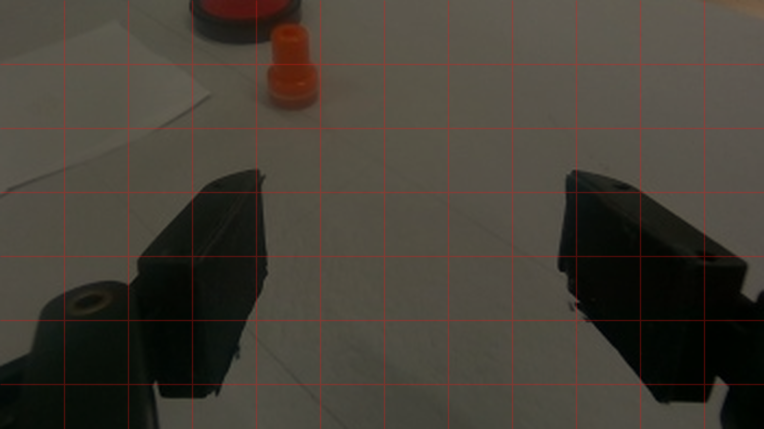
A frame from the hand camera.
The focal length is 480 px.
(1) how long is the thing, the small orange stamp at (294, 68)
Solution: 4.2 centimeters
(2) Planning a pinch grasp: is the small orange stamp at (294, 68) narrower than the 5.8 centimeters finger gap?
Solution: Yes
